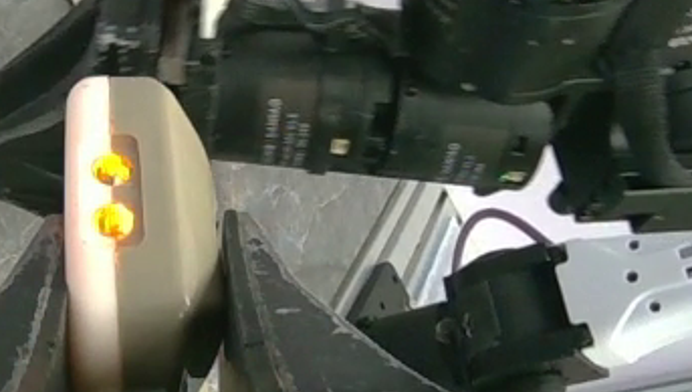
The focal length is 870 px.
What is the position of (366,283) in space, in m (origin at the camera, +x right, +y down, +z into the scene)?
(0.011, 0.062, 0.653)

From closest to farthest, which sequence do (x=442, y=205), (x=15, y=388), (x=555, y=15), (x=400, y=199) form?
(x=15, y=388), (x=555, y=15), (x=400, y=199), (x=442, y=205)

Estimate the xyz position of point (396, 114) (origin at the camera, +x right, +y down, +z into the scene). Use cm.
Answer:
(1.4, -2.6, 27.9)

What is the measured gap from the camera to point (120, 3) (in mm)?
240

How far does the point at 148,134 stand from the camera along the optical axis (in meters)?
0.12

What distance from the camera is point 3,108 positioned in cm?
32.0

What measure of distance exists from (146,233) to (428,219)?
0.70 meters

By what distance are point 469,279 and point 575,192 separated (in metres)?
0.25

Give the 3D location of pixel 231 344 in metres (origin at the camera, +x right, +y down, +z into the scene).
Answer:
(-0.015, 0.019, 0.113)

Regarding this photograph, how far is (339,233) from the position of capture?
2.122 feet

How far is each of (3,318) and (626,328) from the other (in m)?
0.45

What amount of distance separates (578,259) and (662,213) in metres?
0.23

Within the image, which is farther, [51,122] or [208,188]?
[51,122]

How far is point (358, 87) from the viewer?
0.27 metres

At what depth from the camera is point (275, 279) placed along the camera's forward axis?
115mm

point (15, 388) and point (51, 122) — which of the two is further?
point (51, 122)

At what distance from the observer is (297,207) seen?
60.3cm

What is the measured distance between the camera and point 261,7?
27.1cm

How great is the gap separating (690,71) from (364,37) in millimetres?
99

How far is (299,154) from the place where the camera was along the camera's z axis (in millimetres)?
283

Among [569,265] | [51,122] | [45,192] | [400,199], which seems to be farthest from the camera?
[400,199]

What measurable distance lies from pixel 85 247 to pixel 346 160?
18.1 centimetres

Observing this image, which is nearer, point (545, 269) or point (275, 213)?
point (545, 269)
